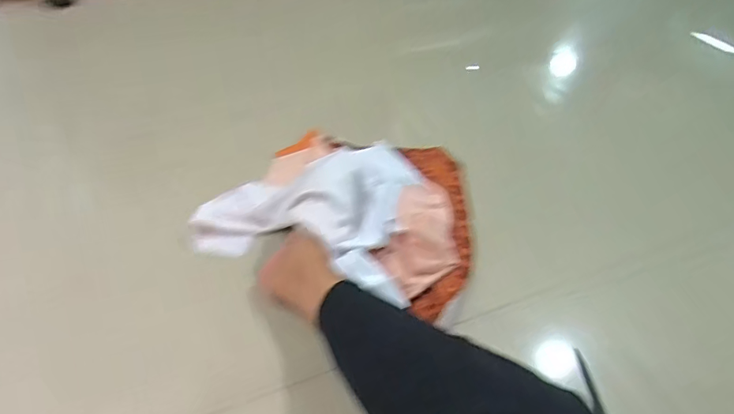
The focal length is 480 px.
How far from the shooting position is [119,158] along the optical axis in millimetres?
1379

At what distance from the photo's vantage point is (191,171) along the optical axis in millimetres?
1411

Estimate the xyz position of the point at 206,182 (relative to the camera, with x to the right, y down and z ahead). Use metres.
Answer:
(-0.478, -0.072, 1.429)

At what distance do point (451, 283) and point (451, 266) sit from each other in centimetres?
2.5

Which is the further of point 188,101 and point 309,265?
point 188,101

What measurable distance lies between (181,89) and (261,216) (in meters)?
0.779

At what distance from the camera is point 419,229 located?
0.763 metres

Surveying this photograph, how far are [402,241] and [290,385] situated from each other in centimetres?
27.8

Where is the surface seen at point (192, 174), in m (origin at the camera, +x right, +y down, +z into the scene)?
(-0.511, -0.096, 1.413)

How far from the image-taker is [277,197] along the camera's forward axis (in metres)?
0.774

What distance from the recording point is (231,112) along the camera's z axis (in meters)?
1.395

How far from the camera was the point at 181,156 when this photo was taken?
1.412 meters

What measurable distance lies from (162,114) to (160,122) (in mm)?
22

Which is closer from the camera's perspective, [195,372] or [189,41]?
[195,372]

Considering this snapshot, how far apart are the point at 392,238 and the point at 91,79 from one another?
1052 mm

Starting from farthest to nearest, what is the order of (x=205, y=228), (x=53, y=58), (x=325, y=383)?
(x=53, y=58) → (x=205, y=228) → (x=325, y=383)

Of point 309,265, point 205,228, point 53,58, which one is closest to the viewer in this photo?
point 309,265

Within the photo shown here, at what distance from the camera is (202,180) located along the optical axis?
142.4cm

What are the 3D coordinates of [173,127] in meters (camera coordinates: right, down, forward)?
(-0.562, -0.230, 1.395)

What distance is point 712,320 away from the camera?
658 mm

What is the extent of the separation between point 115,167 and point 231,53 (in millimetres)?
466

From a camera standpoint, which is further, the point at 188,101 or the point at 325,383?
the point at 188,101

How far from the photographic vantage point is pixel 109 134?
1.367m
